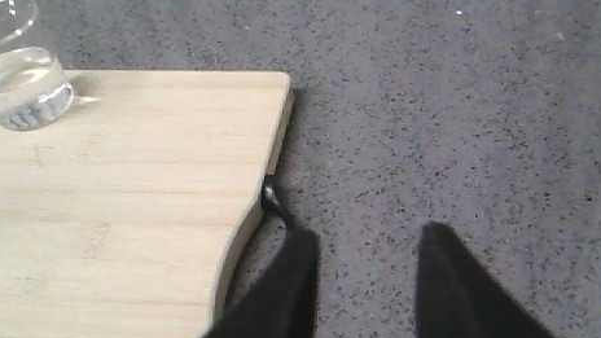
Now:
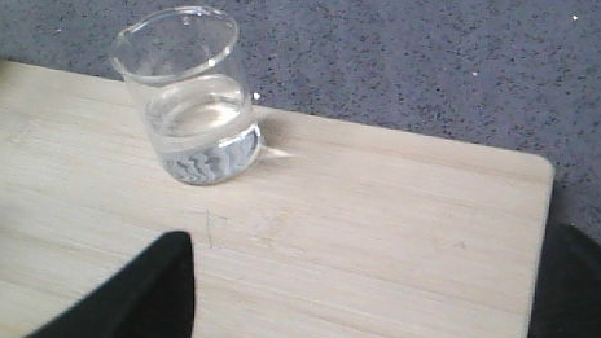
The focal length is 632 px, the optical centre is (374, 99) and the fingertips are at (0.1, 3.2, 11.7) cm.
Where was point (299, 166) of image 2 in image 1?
[105, 105]
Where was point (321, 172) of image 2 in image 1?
[123, 107]
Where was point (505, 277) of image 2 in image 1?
[253, 146]
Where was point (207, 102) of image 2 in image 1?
[23, 68]
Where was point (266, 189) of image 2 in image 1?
[80, 124]
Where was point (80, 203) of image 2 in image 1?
out of view
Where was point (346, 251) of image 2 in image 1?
[143, 151]
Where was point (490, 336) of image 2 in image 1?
[240, 179]
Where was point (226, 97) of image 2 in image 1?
[38, 62]
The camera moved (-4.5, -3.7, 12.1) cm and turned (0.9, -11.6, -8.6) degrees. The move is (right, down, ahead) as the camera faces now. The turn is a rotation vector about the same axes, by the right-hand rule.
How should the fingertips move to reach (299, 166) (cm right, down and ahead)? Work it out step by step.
In image 1: (105, 105)
Lens distortion: small
Without the rotation = (105, 105) rotated by (-0.9, 11.6, 8.6) degrees = (247, 86)
Disparity in y = 86 − 166 = -80 px
Pixels from centre = 86 − 99 = -13 px
Depth = (focal length × move down − pixels from centre × move ahead) / disparity = (632 × (-3.7) − (-13) × 12.1) / (-80) = (-2338.4 − (-157.3)) / (-80) = -2181.1 / (-80) = 27.3 cm
Right of the camera = (x − centre x) × depth / focal length = (299 − 374) × 27.3 / 632 = -3.2 cm
Down from the camera = (y − centre y) × depth / focal length = (166 − 99) × 27.3 / 632 = 2.9 cm
From the fingertips = (right, down, depth) − fingertips = (-3.2, 2.9, 27.3) − (0.1, 3.2, 11.7) = (-3.3, -0.3, 15.6) cm
Between the fingers? no
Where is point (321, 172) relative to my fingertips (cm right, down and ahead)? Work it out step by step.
In image 1: (123, 107)
Lens distortion: small
Without the rotation = (123, 107) rotated by (-0.9, 11.6, 8.6) degrees = (262, 90)
Disparity in y = 90 − 172 = -82 px
Pixels from centre = 90 − 99 = -9 px
Depth = (focal length × move down − pixels from centre × move ahead) / disparity = (632 × (-3.7) − (-9) × 12.1) / (-82) = (-2338.4 − (-108.9)) / (-82) = -2229.5 / (-82) = 27.2 cm
Right of the camera = (x − centre x) × depth / focal length = (321 − 374) × 27.2 / 632 = -2.3 cm
Down from the camera = (y − centre y) × depth / focal length = (172 − 99) × 27.2 / 632 = 3.1 cm
From the fingertips = (right, down, depth) − fingertips = (-2.3, 3.1, 27.2) − (0.1, 3.2, 11.7) = (-2.4, -0.1, 15.5) cm
Between the fingers? no
